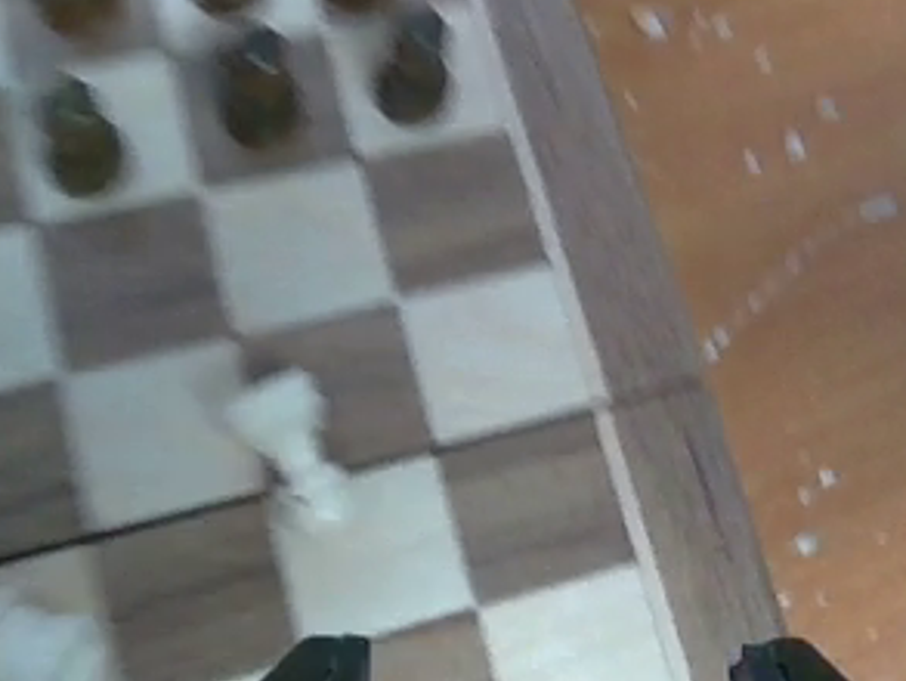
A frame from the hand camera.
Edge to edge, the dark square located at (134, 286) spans 0.028 metres.
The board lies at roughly 0.218 metres from the camera.
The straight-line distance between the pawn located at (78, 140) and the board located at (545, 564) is 0.110 metres.
